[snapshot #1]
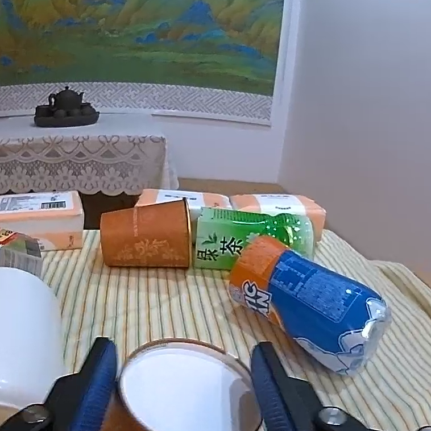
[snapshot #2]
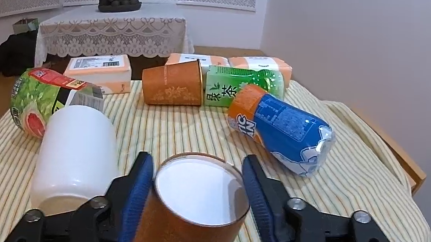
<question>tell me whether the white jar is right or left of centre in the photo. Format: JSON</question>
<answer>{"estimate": "left"}</answer>
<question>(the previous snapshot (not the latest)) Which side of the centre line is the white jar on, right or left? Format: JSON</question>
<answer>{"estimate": "left"}</answer>
